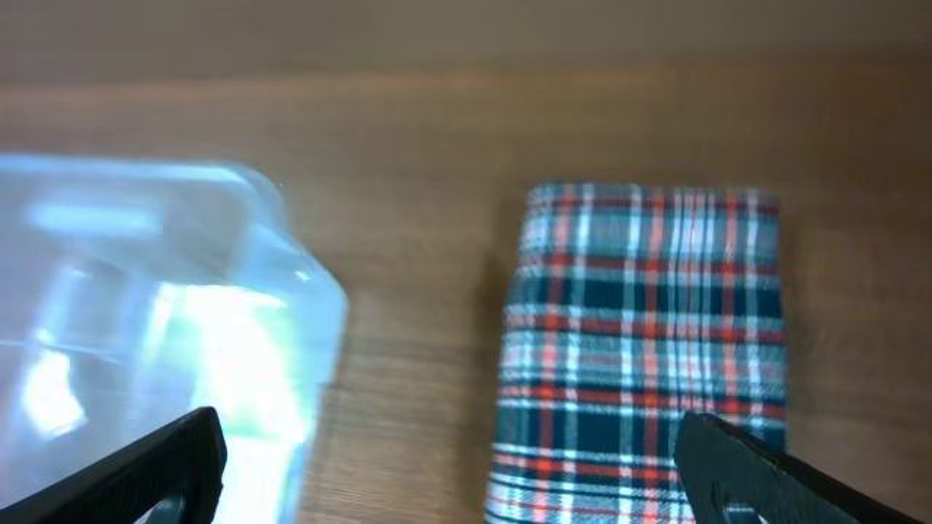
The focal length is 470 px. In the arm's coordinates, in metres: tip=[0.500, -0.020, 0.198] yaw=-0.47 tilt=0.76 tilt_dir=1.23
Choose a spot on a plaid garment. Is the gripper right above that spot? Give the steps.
Plaid garment: at (642, 341)
Spot straight below the gripper: (498, 424)
Offset right in the picture ≈ 0.077 m
Offset up in the picture ≈ 0.043 m
Picture right, in the arm's axes = (cos(yaw), sin(yaw)) = (cos(-0.47), sin(-0.47)) = (0.892, -0.453)
Picture up, in the arm's axes = (-sin(yaw), cos(yaw)) = (0.453, 0.892)
Move = offset right · picture right + offset up · picture up = 0.077 · (0.892, -0.453) + 0.043 · (0.453, 0.892) = (0.088, 0.003) m
Goal = tip + move = (0.500, -0.020) + (0.088, 0.003) = (0.588, -0.017) m
Distance to move = √(0.088² + 0.003²) = 0.088 m
Lined up (within 0.02 m)? 0.088 ≥ 0.02, so no
